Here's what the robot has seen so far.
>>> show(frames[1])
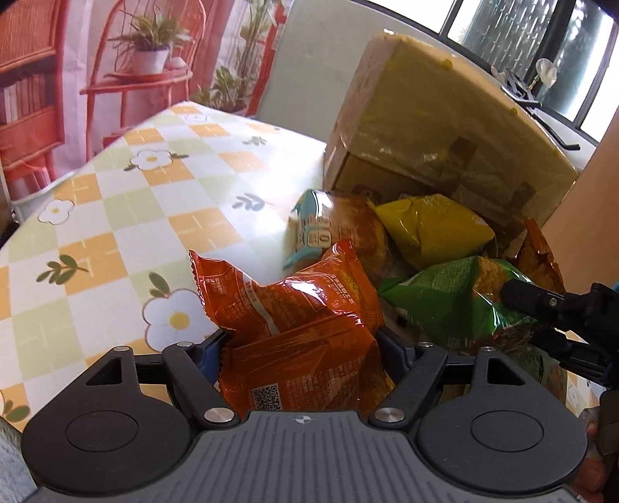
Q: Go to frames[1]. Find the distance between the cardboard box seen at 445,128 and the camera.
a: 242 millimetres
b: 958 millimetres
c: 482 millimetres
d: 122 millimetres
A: a
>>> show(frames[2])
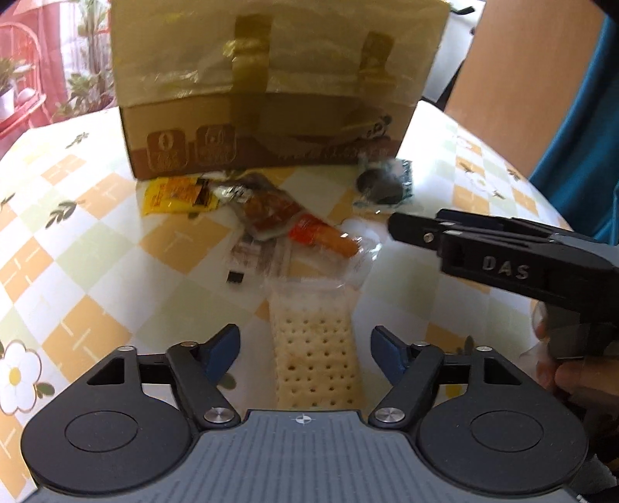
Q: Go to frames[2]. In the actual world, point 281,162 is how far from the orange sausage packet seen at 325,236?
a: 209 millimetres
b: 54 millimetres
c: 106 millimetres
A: c
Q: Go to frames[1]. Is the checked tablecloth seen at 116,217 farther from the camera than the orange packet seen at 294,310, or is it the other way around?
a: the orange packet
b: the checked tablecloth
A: b
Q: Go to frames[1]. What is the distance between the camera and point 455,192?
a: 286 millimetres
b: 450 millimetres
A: a
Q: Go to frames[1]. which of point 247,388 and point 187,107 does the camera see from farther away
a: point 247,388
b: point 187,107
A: b
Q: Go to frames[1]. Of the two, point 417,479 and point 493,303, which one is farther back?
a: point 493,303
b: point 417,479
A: a
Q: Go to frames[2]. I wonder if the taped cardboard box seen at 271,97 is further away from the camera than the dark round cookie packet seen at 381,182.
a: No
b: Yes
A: a
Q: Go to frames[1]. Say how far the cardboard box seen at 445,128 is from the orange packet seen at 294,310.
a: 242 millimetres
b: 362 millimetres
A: a
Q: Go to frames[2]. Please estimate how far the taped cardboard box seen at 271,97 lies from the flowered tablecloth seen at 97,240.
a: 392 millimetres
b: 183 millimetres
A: b
